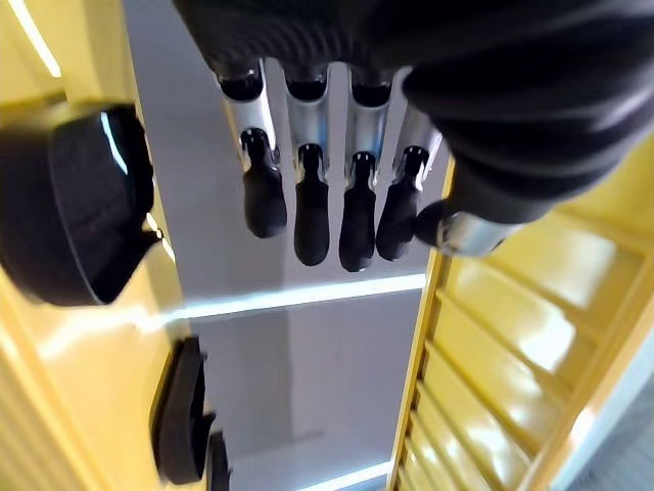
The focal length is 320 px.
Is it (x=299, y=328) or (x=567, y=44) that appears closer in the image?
(x=567, y=44)

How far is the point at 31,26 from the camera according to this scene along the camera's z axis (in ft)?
0.552

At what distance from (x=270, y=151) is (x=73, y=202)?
9.5cm

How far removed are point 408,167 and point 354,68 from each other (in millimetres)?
46

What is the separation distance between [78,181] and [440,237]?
171 mm

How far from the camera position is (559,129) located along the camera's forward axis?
52 millimetres

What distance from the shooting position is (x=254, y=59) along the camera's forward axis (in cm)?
7.8

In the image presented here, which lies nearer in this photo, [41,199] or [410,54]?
[410,54]

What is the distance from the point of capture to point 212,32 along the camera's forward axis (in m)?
0.065

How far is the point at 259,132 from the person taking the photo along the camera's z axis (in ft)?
0.439

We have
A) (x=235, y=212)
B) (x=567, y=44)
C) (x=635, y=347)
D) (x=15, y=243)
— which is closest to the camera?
(x=567, y=44)

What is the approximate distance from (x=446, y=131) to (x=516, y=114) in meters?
0.015

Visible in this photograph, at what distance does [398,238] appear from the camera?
0.454 feet

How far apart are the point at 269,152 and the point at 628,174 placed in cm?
14.7

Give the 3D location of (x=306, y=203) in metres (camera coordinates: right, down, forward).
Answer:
(-0.013, -0.028, 0.146)

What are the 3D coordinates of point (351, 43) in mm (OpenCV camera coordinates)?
(3, -39, 57)

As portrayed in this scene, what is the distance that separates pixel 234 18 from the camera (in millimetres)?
61

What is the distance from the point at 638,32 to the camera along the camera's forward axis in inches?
1.69

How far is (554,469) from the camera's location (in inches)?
6.68

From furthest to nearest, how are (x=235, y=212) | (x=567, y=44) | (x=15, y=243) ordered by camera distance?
(x=235, y=212) > (x=15, y=243) > (x=567, y=44)

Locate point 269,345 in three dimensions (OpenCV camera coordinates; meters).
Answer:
(-0.210, 0.261, 1.025)

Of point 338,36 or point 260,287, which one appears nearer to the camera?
point 338,36

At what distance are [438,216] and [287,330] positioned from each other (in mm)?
972
